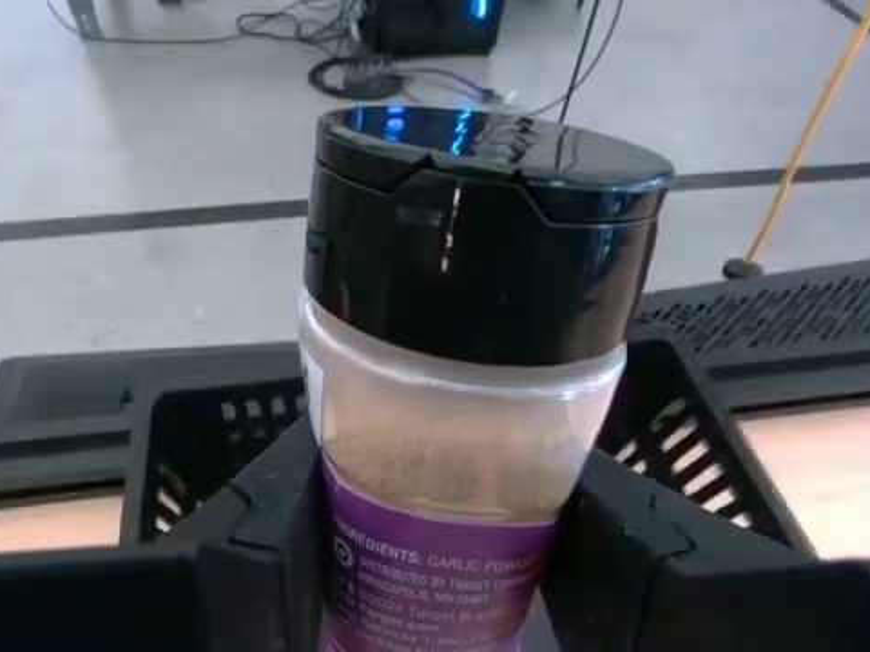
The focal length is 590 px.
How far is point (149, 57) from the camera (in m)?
2.051
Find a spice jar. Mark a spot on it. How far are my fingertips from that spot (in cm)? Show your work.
Where the fingertips would meet: pixel (425, 434), depth: about 11.0 cm
Spice jar: pixel (481, 234), depth: about 6.1 cm
Forward = object depth - fingertip depth = 6.1 - 11.0 = -4.9 cm
Right of the fingertips: about 0.1 cm
Down from the fingertips: about -2.9 cm
Straight-line distance = sqrt(forward^2 + right^2 + down^2) = sqrt((-4.9)^2 + 0.1^2 + (-2.9)^2) = 5.7 cm
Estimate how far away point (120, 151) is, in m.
1.706
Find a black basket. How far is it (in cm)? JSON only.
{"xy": [669, 433], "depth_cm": 16.6}
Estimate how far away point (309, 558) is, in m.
0.079
